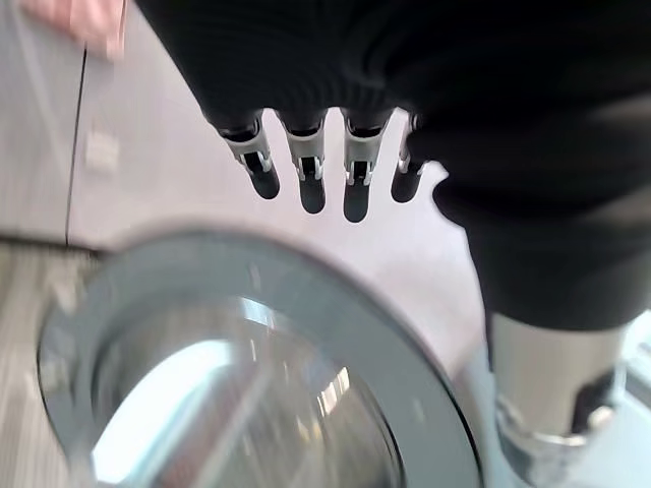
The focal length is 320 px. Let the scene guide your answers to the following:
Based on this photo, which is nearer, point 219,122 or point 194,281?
point 219,122

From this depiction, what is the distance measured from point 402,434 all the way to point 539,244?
0.752ft

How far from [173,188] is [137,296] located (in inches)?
35.81

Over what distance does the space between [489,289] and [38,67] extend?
112.7 centimetres

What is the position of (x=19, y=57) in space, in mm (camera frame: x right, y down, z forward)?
(-741, -488, 738)

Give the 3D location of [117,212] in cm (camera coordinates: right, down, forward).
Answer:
(-66.9, -15.5, 99.5)

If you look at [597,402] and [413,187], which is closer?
[597,402]

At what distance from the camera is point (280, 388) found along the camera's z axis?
25.7 centimetres

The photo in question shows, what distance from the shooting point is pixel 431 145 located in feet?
0.217

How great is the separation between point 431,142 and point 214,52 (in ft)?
0.164

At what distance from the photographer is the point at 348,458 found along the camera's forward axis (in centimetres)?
26.3

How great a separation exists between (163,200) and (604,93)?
1170 mm

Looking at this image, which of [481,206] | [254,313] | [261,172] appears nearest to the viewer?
[481,206]

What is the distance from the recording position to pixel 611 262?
2.35 inches

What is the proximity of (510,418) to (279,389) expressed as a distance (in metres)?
0.187

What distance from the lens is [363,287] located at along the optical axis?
0.789 ft

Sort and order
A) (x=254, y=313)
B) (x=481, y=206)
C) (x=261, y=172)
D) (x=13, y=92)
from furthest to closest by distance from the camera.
1. (x=13, y=92)
2. (x=254, y=313)
3. (x=261, y=172)
4. (x=481, y=206)

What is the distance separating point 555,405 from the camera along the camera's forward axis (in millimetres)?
85

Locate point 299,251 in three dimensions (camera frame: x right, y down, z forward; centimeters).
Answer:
(-2.4, -0.8, 23.6)

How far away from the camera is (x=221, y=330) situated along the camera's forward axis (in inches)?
9.65

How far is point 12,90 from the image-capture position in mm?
760

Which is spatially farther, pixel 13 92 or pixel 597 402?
pixel 13 92

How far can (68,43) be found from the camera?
30.42 inches
